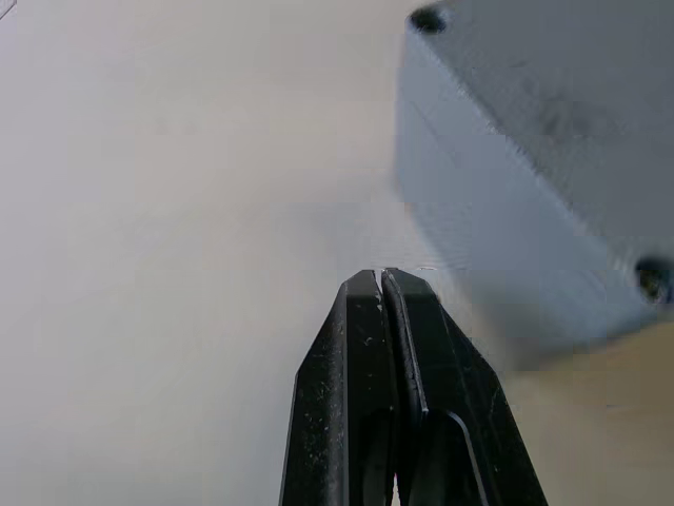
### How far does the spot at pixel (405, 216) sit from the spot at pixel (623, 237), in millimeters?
About 67 millimeters.

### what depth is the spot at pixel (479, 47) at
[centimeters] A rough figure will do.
That's 8 centimeters.

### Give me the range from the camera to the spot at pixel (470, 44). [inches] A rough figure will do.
It's 3 inches away.

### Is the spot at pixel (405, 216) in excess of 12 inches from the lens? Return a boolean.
false

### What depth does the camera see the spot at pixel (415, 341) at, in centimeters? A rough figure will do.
Depth: 7 centimeters.

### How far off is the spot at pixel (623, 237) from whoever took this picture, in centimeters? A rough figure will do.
Depth: 6 centimeters.

